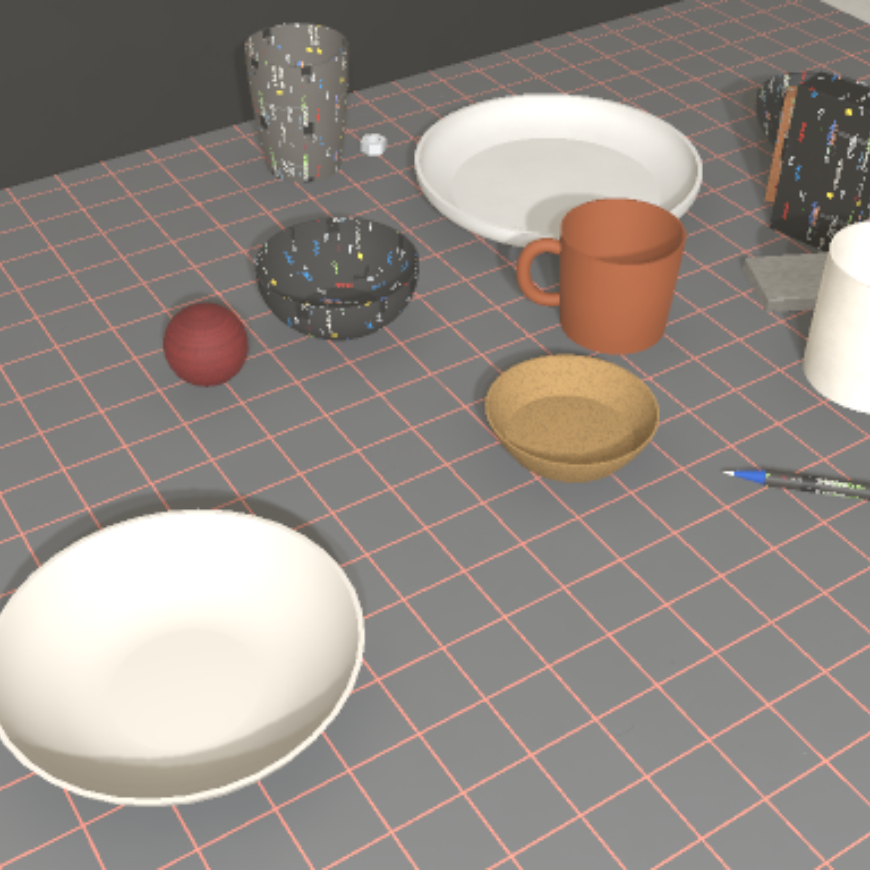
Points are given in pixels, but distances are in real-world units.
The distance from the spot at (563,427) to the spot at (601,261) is 11.4 cm.
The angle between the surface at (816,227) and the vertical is 0 deg.
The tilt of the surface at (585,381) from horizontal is 60 deg.
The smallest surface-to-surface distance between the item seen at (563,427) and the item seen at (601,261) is 4.1 cm.
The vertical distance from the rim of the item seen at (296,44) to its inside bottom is 10.3 cm.
